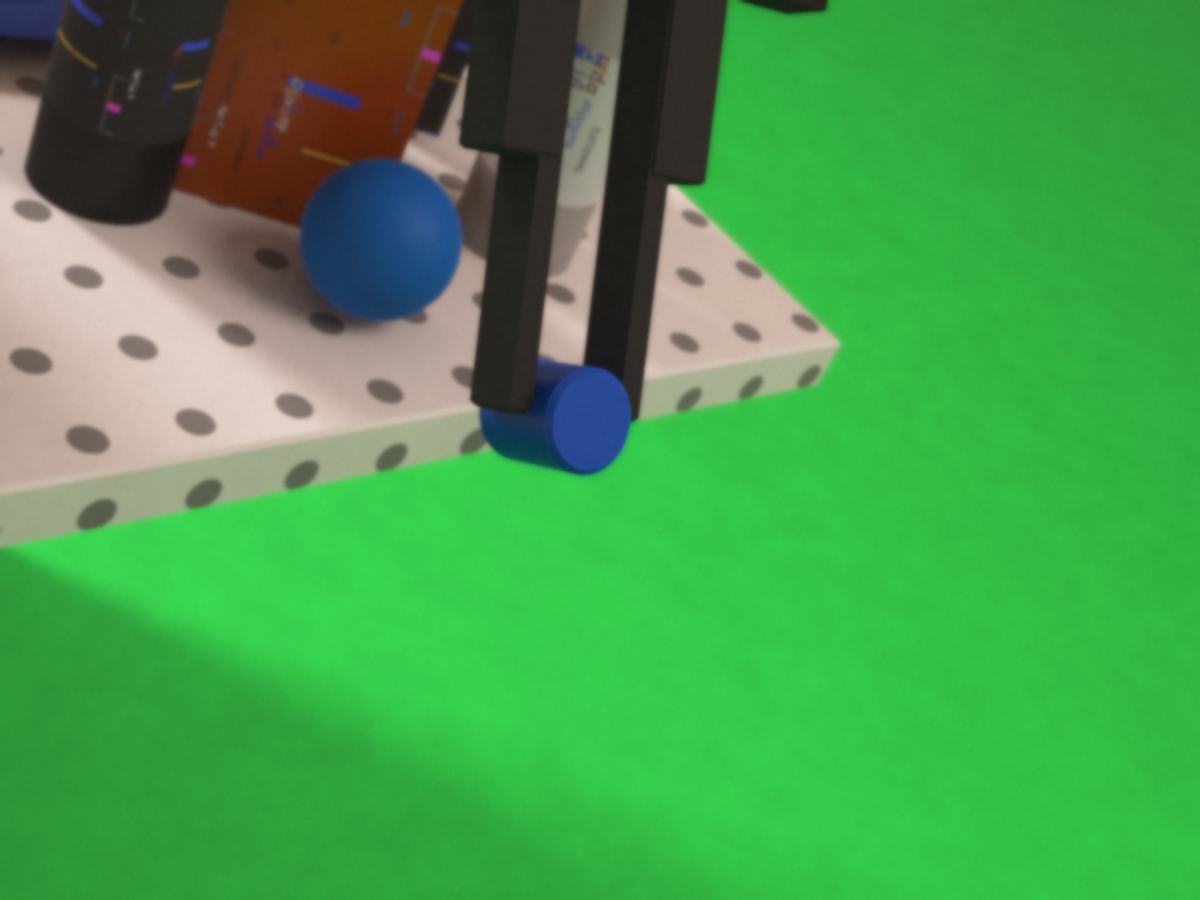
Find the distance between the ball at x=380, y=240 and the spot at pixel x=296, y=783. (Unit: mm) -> 989 millimetres
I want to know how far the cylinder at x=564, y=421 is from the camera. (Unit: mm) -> 433 millimetres
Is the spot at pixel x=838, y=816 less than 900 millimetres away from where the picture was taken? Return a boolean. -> false
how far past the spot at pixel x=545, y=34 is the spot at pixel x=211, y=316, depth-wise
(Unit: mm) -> 322 millimetres
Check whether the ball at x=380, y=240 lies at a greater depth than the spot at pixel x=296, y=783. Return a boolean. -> false
